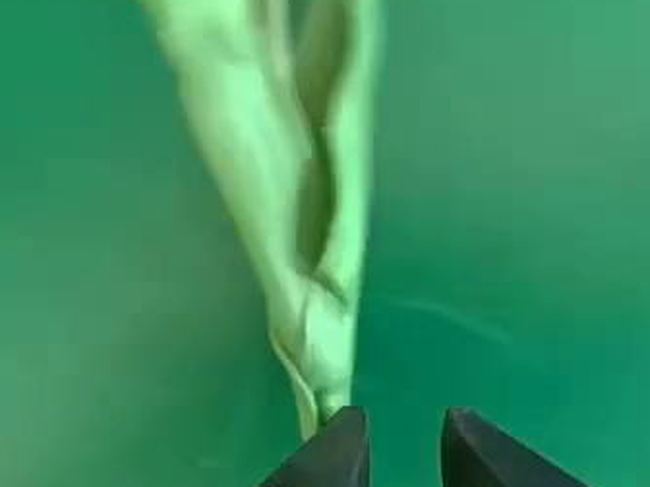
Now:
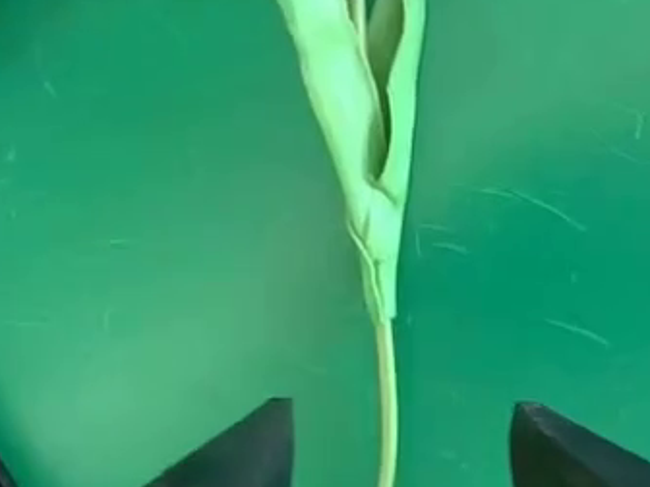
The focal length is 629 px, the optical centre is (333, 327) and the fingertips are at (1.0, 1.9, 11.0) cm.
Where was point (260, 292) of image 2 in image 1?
[78, 401]
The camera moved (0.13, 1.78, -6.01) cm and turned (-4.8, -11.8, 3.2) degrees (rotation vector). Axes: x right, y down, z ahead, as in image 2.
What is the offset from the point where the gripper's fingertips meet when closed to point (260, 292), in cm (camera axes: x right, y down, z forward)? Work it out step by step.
Same point in image 1: (78, 401)
Lens distortion: small
Without the rotation = (78, 401) rotated by (4.8, 11.8, -3.2) degrees = (223, 355)
Parallax in y = 355 − 292 = 63 px
Pixels from centre = 355 − 327 = 28 px
Depth = (focal length × move down − pixels from centre × move ahead) ÷ parallax = (629 × 1.78 − 28 × (-6.01)) ÷ 63 = (1119.62 − (-168.28)) ÷ 63 = 1287.9 ÷ 63 = 20.4 cm
Right of the camera = (x − centre x) × depth ÷ focal length = (260 − 333) × 20.4 ÷ 629 = -2.4 cm
Down from the camera = (y − centre y) × depth ÷ focal length = (292 − 327) × 20.4 ÷ 629 = -1.1 cm
From the fingertips = (right, down, depth) − fingertips = (-2.4, -1.1, 20.4) − (1.0, 1.9, 11.0) = (-3.4, -3.0, 9.4) cm
Would the fingertips close on that exact spot? no
